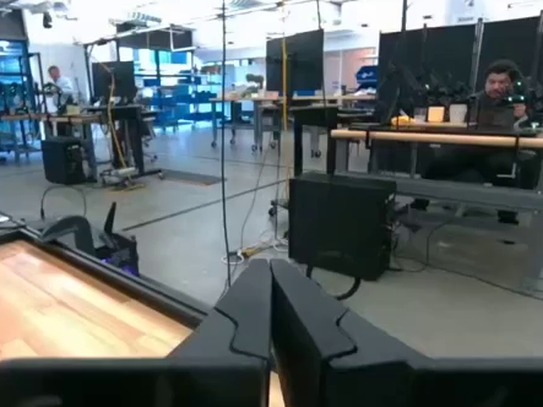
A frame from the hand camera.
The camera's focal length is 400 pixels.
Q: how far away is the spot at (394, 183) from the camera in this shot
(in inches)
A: 99.4 inches
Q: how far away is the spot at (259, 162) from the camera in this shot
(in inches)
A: 217.1 inches
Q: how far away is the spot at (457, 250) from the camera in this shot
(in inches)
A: 119.3 inches
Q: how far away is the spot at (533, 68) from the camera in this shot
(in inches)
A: 143.0 inches
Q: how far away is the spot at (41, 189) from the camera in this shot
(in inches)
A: 168.6 inches
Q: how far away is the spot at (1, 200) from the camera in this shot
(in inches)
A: 149.8 inches
